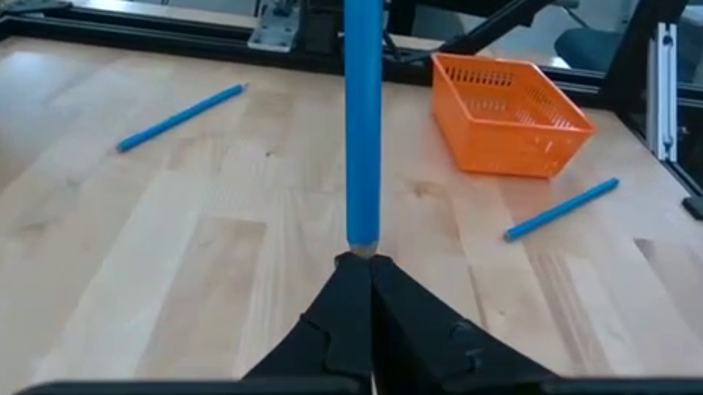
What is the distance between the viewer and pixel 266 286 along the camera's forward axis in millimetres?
297

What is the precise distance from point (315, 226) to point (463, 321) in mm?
279

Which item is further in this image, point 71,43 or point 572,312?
point 71,43

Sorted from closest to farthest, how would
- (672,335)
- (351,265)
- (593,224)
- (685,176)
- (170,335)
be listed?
1. (351,265)
2. (170,335)
3. (672,335)
4. (593,224)
5. (685,176)

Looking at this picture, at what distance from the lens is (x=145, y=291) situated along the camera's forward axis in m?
0.28

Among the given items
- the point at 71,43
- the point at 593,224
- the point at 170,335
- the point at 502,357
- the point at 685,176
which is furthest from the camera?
the point at 71,43

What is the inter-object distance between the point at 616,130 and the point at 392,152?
280 millimetres

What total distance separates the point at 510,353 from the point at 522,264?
0.30 meters

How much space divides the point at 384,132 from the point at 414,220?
0.14 m

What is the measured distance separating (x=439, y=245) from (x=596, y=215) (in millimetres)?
153

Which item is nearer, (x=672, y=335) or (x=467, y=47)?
(x=672, y=335)

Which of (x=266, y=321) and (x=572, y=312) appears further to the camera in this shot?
(x=572, y=312)

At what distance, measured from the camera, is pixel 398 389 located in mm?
78

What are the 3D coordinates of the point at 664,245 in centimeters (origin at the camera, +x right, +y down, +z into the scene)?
(24.2, 3.8, 39.2)

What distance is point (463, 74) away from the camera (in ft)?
1.76

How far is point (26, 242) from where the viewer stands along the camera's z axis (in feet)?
0.97

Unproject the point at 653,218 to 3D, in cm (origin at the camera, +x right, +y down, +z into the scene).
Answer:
(25.3, 1.8, 42.2)

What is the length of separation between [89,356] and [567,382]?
26.2 cm

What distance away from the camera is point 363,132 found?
0.317ft

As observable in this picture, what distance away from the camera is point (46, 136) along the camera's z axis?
392mm

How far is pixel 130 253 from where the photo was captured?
0.989 feet

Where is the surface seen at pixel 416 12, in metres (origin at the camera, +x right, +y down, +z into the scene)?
(0.117, -0.336, 0.898)

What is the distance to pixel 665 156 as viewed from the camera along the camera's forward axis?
0.52 meters
